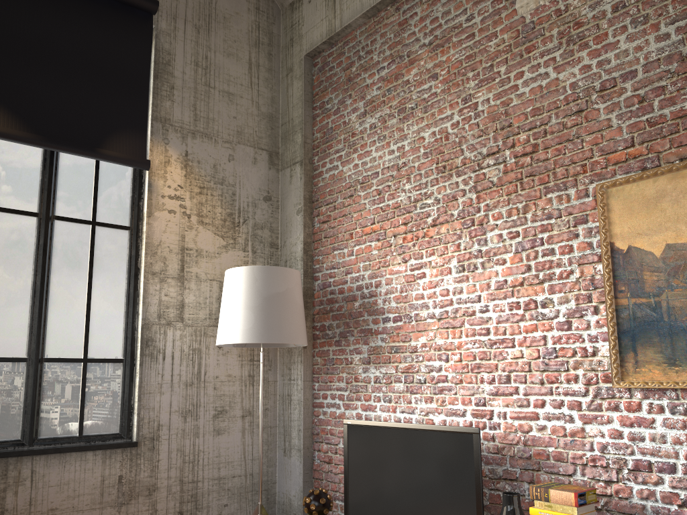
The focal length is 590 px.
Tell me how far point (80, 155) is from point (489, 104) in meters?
2.91

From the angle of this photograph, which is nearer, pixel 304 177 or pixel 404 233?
pixel 404 233

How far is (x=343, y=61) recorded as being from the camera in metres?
5.16

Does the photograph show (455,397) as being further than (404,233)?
No

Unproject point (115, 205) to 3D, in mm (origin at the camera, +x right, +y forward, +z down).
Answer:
(-1790, 4660, -558)

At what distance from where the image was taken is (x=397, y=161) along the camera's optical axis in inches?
177

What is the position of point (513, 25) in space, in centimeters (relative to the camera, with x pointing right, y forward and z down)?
(108, 377, -159)

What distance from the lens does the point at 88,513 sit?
4.14 meters

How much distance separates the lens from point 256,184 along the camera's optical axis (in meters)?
5.40

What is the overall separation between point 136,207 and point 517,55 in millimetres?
3038

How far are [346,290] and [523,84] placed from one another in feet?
6.72

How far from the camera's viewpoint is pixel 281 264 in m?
5.41

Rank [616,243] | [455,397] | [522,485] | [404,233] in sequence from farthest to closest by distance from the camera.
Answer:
[404,233], [455,397], [522,485], [616,243]

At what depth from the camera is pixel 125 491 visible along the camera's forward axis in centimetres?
432

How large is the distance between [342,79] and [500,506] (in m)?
3.60

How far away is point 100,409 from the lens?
4.39m

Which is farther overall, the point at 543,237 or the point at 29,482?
the point at 29,482

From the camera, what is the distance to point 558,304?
131 inches

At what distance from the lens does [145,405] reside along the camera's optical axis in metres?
4.50

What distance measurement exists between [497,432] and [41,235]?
3409 mm

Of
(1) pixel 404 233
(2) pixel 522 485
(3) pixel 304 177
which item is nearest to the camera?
(2) pixel 522 485

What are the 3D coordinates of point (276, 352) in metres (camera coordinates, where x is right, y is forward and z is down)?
(-0.60, 5.29, 0.67)

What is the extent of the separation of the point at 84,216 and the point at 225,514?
2.59 m
